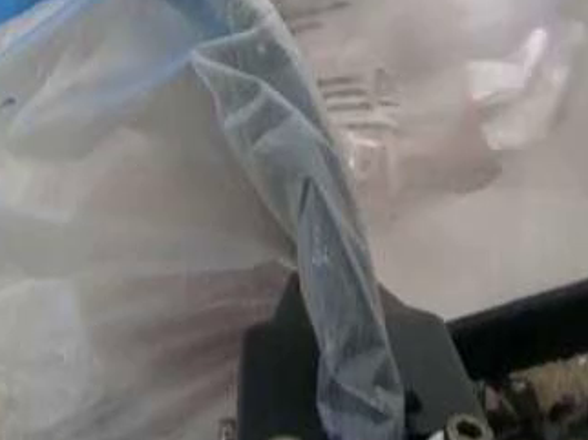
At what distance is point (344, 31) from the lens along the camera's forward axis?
326 mm

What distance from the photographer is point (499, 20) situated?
270mm

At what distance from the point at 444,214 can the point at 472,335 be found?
0.088 m

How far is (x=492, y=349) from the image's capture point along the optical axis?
477 millimetres

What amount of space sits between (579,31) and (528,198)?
0.485ft

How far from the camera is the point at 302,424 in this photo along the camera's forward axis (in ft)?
0.327

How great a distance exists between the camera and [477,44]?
0.277m

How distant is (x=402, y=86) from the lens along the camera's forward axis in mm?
311

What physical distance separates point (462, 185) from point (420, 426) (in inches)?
9.00

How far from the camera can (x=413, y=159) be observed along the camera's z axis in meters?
0.323

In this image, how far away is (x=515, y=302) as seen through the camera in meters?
0.458

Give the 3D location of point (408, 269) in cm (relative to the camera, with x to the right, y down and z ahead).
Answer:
(8.7, 2.9, 46.1)

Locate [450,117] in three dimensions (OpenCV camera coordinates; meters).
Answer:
(0.075, -0.036, 0.297)

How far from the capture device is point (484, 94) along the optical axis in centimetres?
28.1

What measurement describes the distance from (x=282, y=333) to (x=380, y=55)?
215 millimetres

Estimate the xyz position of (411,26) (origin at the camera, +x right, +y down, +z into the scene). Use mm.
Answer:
(55, -68, 295)
